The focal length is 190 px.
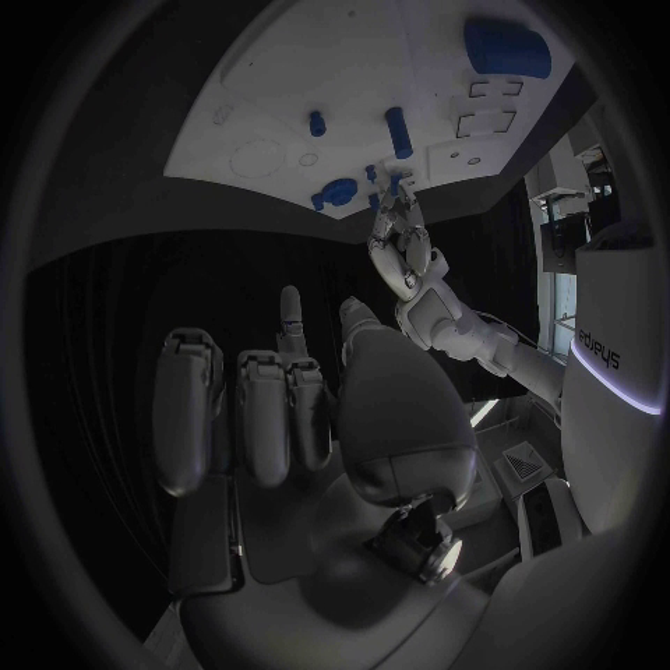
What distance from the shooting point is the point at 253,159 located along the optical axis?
0.162 m

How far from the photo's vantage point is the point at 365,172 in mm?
248

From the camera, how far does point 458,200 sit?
1.347 feet

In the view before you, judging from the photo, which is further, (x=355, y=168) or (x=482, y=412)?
(x=482, y=412)

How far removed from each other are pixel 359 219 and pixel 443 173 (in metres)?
0.272

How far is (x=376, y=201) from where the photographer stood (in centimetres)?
33.6

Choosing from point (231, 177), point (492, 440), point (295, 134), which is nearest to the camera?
point (295, 134)

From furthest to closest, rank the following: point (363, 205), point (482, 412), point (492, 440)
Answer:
point (492, 440) > point (482, 412) > point (363, 205)

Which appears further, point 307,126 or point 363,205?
point 363,205

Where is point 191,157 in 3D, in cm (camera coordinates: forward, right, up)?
(11.7, -13.4, 13.7)

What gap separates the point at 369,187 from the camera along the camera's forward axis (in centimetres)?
30.3

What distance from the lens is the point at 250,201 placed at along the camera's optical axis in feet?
0.832

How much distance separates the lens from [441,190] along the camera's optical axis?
34.1 centimetres

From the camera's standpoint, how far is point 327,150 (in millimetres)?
182

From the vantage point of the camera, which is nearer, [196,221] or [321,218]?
[196,221]

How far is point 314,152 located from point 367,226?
435 millimetres

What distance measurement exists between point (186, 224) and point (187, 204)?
0.054m

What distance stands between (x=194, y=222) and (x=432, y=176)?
415 mm

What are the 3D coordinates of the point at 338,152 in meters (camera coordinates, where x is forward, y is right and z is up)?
(0.191, 0.009, 0.181)

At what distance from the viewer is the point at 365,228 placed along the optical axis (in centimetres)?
58.9

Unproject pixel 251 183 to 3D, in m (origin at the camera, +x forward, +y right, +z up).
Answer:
(0.203, -0.105, 0.160)

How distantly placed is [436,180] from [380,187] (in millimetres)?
119

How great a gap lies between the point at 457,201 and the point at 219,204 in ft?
1.939
